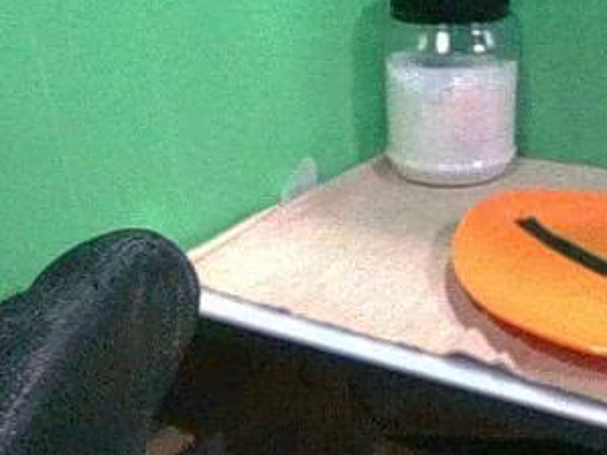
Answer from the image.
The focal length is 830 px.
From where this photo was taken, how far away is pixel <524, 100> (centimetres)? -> Maybe 67.8cm.
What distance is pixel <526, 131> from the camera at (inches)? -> Close to 27.0in.
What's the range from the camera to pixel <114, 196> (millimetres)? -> About 514mm from the camera.
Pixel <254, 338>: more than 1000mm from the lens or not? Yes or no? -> No.
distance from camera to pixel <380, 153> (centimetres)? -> Around 70.0cm.
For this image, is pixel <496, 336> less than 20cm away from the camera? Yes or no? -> No.
